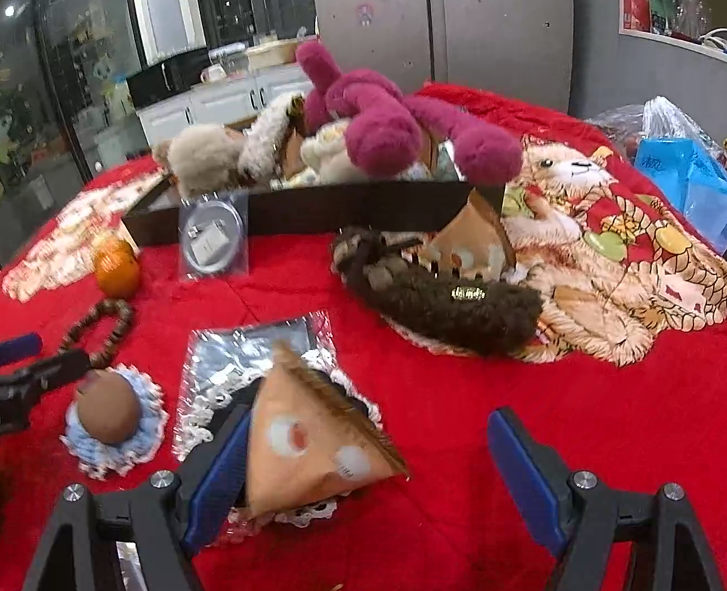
pixel (455,495) or pixel (558,267) nearer camera:
Pixel (455,495).
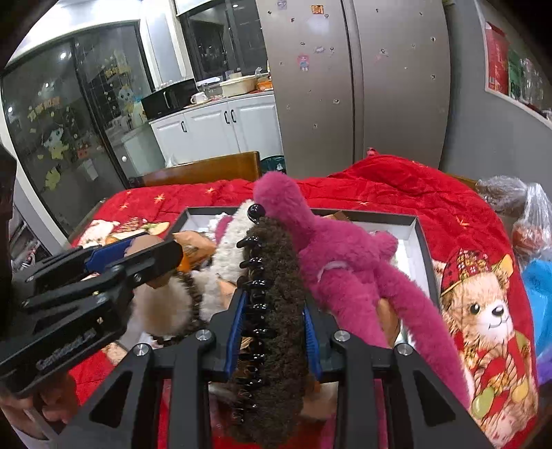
pixel (374,193) or pixel (173,134) nearer camera:
Pixel (374,193).
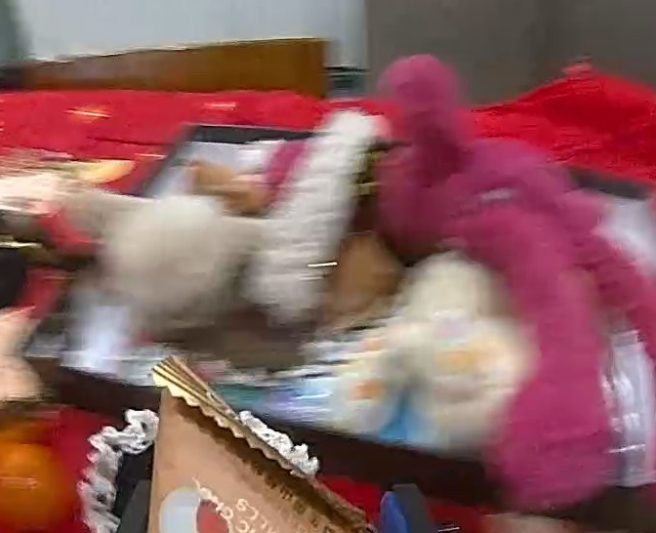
pixel (517,356) or pixel (359,42) nearer camera:
Pixel (517,356).
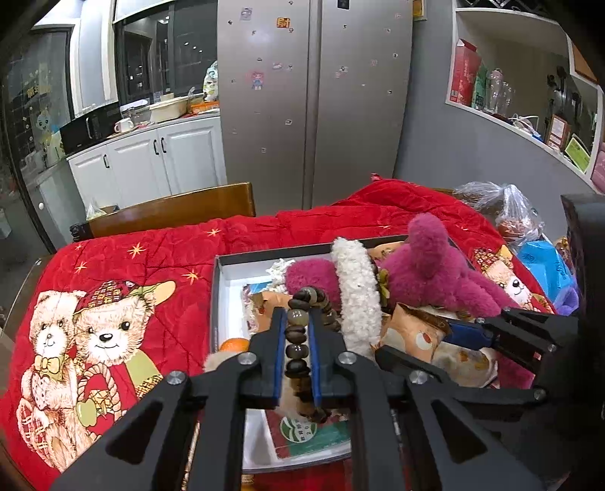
pixel (180,245) or pixel (278,192) nearer camera:
Pixel (180,245).
